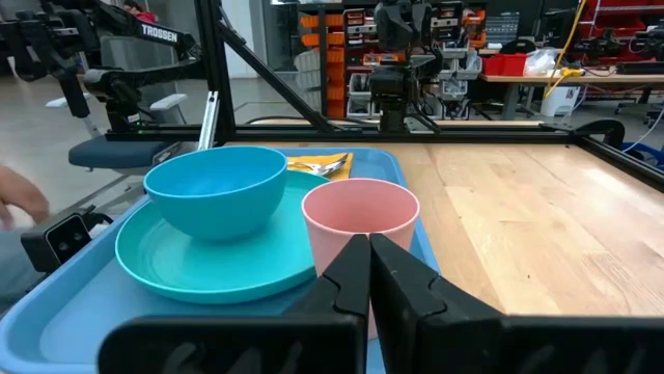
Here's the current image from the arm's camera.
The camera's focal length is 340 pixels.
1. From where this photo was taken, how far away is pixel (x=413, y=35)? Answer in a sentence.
Pixel (x=413, y=35) lies at roughly 485 mm from the camera.
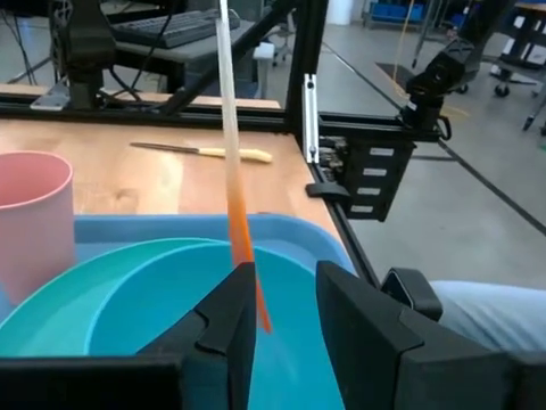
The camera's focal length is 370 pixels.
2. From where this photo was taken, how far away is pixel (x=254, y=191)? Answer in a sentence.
Pixel (x=254, y=191) lies at roughly 496 mm from the camera.
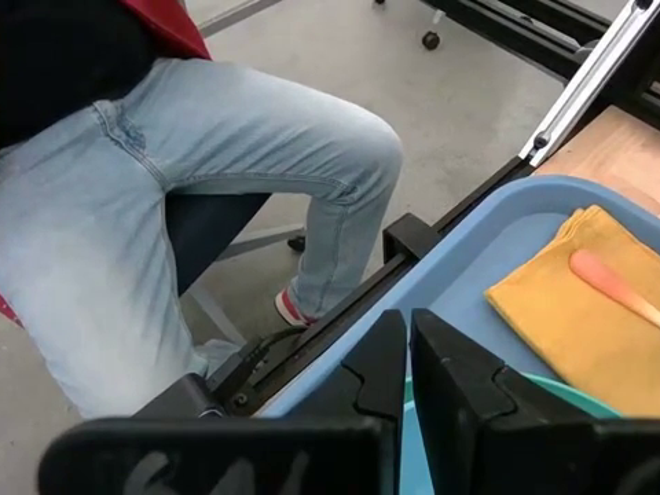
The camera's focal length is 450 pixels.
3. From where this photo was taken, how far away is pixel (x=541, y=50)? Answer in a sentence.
Pixel (x=541, y=50) lies at roughly 403 mm from the camera.
